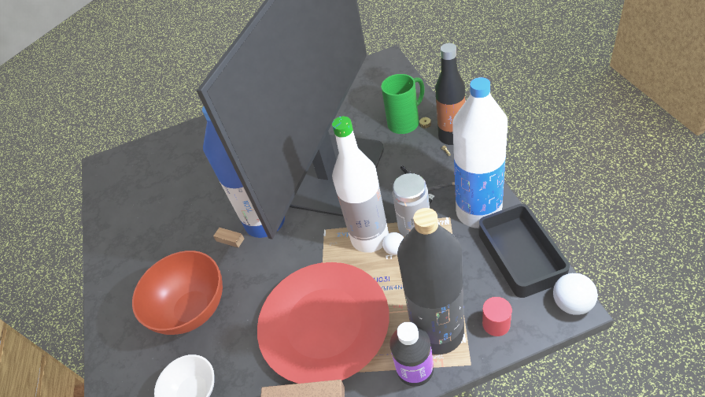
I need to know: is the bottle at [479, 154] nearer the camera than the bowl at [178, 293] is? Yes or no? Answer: yes
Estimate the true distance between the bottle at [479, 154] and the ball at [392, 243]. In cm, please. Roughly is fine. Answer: about 23 centimetres
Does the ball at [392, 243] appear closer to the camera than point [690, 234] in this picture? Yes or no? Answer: yes
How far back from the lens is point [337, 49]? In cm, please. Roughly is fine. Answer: about 108 centimetres
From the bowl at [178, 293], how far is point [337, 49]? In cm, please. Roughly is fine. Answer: about 57 centimetres
